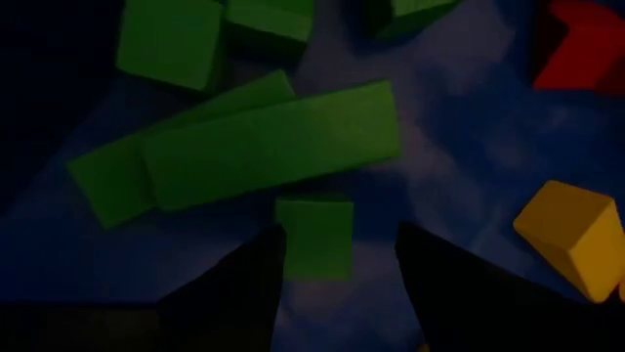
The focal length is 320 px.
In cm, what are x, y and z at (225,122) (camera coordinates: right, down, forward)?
(-2.9, -1.8, 10.3)

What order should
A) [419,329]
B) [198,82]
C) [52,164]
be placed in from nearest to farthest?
1. [198,82]
2. [52,164]
3. [419,329]

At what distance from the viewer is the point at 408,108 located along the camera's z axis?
0.146m

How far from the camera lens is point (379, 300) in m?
0.153

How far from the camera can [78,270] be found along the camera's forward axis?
13.7 centimetres

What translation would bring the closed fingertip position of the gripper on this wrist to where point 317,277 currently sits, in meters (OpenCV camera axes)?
(-0.009, 0.017, 0.006)

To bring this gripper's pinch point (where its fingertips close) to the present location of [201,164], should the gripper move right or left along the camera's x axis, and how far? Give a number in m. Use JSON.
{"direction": "left", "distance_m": 0.047}

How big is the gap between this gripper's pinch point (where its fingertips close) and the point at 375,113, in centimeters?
4.3

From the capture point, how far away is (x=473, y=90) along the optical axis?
0.493 ft

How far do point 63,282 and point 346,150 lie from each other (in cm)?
13.6

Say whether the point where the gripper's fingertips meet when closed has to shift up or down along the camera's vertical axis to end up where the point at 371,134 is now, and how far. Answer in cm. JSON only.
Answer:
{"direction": "up", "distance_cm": 3.4}

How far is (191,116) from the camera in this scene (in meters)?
0.117

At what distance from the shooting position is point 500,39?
0.487 ft

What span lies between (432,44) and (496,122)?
0.162 ft

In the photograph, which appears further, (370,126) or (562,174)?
(562,174)

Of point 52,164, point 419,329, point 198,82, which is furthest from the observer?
point 419,329

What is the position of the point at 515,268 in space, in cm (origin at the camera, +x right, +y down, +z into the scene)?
(10.2, 4.6, 16.0)

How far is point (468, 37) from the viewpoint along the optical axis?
0.147 m

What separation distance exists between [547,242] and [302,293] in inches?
4.45

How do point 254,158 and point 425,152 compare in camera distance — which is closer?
point 254,158

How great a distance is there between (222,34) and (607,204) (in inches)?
6.61

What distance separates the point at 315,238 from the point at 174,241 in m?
0.070

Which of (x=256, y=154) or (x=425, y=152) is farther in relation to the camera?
(x=425, y=152)

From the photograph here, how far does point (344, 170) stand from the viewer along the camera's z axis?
11.0 cm

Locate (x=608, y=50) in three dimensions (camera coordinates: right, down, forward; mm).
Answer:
(127, -55, 135)

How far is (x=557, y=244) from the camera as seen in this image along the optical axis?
13.6cm

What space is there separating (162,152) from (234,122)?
25 mm
